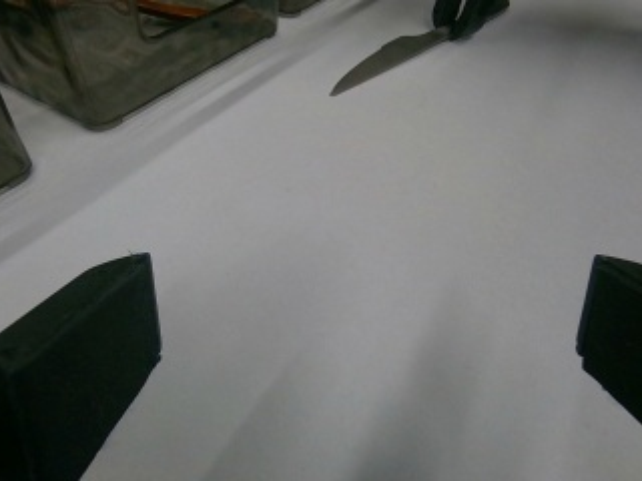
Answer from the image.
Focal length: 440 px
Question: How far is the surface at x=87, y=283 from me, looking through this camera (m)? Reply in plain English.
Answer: From the viewpoint of this photo, the surface at x=87, y=283 is 0.075m away.

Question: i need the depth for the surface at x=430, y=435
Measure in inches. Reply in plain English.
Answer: The surface at x=430, y=435 lies at roughly 5.2in from the camera.

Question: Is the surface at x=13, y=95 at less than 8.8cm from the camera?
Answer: Nope.

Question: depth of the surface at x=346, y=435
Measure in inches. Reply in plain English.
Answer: Along the camera's viewing axis, the surface at x=346, y=435 is 5.1in out.

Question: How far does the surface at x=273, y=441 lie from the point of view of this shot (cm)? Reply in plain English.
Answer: Along the camera's viewing axis, the surface at x=273, y=441 is 12.7cm out.

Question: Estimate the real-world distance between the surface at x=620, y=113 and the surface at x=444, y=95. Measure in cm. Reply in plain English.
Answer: The distance of the surface at x=620, y=113 from the surface at x=444, y=95 is about 11.6cm.

